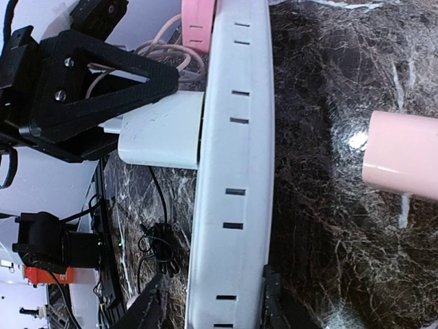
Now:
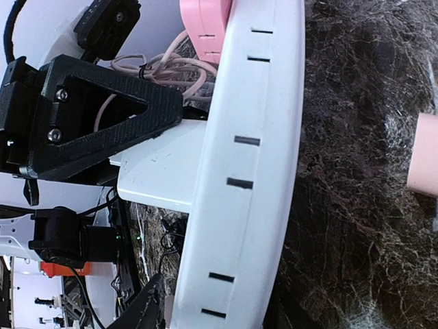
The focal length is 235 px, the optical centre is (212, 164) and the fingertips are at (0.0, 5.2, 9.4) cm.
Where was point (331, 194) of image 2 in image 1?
[298, 195]
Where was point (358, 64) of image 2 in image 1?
[325, 70]
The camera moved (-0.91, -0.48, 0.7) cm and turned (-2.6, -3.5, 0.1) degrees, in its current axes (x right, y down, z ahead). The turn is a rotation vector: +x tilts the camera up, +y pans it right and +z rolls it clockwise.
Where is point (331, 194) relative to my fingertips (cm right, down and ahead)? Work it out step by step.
Match in image 1: (298, 195)
Lens distortion: too large to triangulate
Depth by eye ≈ 12.0 cm
Right of the camera ≈ 6.7 cm
Down from the camera ≈ 1.6 cm
Offset = (right, down, depth) - fingertips = (6.7, 1.6, 12.0) - (0.0, 5.2, 9.4) = (6.7, -3.6, 2.6) cm
Between the fingers? no
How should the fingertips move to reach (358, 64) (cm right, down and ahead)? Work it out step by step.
Match in image 1: (325, 70)
Lens distortion: too large to triangulate
Depth by eye ≈ 11.3 cm
Right of the camera ≈ 8.8 cm
Down from the camera ≈ -6.0 cm
Offset = (right, down, depth) - fingertips = (8.8, -6.0, 11.3) - (0.0, 5.2, 9.4) = (8.8, -11.2, 1.9) cm
Between the fingers? no
